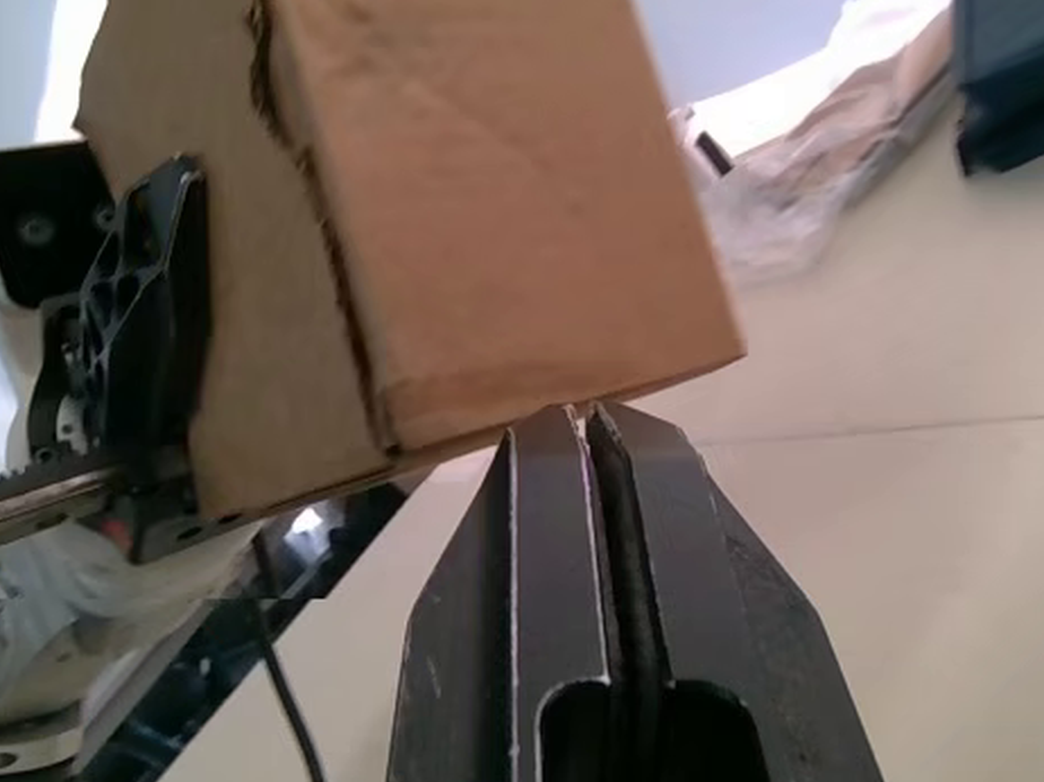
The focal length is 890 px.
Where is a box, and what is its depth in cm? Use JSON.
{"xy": [378, 23], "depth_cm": 11.8}
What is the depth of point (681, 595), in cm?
6.5
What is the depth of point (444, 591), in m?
0.069
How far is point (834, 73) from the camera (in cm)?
63.0
